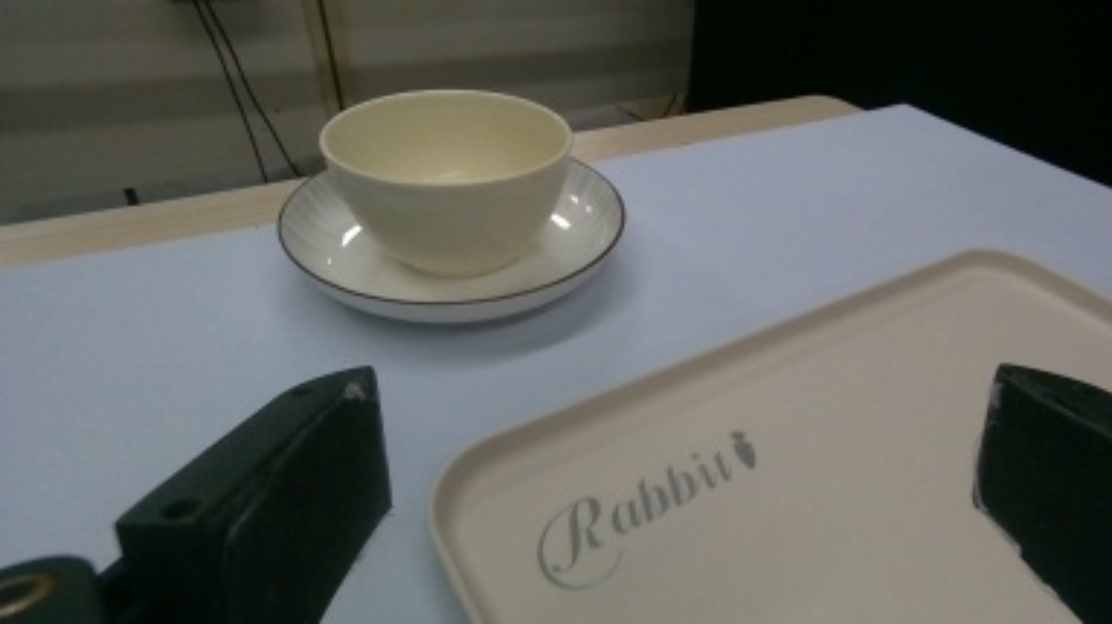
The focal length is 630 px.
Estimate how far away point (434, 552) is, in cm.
21.5
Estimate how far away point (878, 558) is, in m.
0.224
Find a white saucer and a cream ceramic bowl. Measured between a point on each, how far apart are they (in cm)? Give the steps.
White saucer: at (326, 245), depth ≈ 33.6 cm
Cream ceramic bowl: at (445, 161), depth ≈ 37.1 cm
Difference in the image plane ≈ 7.8 cm
Depth difference = 37.1 − 33.6 = 3.5 cm
Total distance = √(difference in the image plane² + depth difference²) = √(7.8² + 3.5²) = 8.5 cm
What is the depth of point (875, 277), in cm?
37.6
